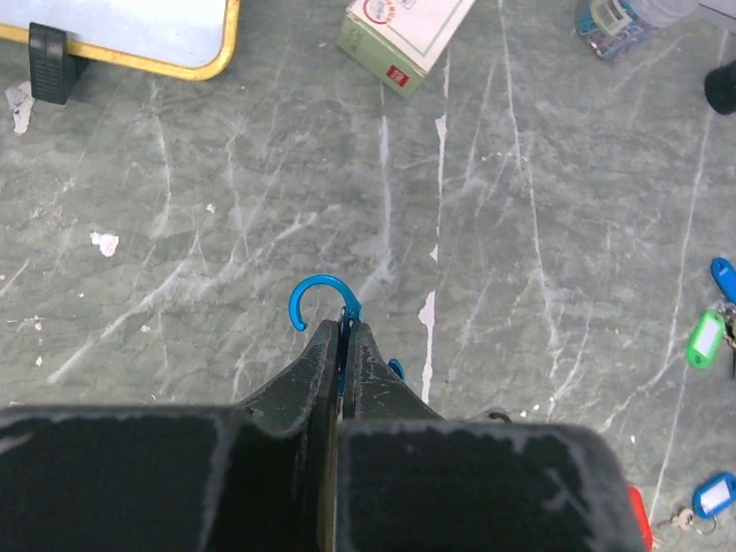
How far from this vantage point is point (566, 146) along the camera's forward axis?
32.4cm

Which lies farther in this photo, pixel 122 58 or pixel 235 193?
pixel 235 193

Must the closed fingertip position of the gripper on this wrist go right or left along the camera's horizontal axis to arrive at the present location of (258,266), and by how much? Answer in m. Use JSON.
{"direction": "left", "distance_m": 0.060}

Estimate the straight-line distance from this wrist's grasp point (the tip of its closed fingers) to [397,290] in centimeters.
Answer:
12.1

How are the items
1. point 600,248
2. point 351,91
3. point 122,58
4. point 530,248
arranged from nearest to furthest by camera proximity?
point 122,58 → point 351,91 → point 530,248 → point 600,248

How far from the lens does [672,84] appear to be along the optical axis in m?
0.369

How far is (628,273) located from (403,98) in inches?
8.14

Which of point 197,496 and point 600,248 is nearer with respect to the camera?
point 197,496

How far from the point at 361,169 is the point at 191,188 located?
0.097 meters

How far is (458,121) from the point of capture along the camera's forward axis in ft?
0.973

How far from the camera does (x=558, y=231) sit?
1.024 feet

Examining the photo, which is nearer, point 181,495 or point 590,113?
point 181,495

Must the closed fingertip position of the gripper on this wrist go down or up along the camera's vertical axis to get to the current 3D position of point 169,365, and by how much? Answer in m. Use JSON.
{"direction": "down", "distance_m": 0.024}

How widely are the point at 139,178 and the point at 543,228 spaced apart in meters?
0.251

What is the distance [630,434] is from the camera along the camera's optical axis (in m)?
0.312

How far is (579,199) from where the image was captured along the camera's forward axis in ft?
1.055

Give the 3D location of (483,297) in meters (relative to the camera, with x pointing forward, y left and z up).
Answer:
(0.287, -0.074, -0.012)

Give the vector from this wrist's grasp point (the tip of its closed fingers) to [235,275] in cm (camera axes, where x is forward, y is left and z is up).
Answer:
(9.0, 7.1, 2.1)

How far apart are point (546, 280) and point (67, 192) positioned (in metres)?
0.285

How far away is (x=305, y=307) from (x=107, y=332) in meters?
0.098

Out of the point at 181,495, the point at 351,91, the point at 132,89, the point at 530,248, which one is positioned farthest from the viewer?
the point at 530,248

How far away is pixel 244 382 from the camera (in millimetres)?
235

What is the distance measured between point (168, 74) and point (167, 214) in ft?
0.224

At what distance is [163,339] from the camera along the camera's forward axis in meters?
0.225

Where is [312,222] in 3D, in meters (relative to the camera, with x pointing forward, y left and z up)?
(0.257, 0.031, 0.032)

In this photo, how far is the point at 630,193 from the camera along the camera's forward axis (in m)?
0.339

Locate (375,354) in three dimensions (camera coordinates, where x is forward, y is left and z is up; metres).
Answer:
(0.111, -0.002, -0.019)
